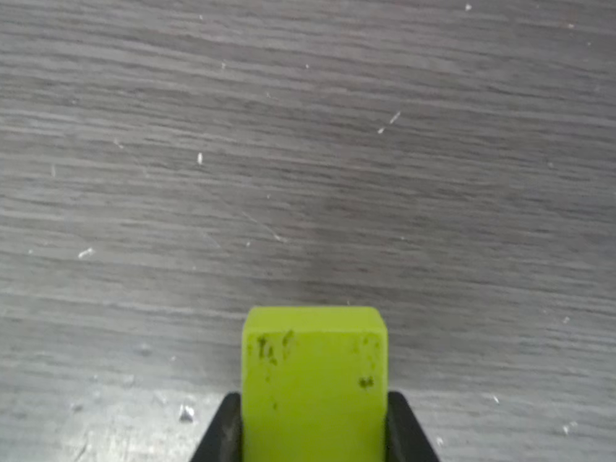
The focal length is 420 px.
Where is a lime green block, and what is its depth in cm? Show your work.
Pixel: (313, 351)
Edge pixels: (243, 425), (384, 425)
Size in the image = 384 - 243 = 141 px
True size ≈ 2.8 cm
Distance from the camera = focal length * true size / size in the image = 420 * 2.8 / 141 = 8.3 cm
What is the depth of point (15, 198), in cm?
12.2
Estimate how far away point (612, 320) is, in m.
0.126
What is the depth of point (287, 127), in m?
0.125
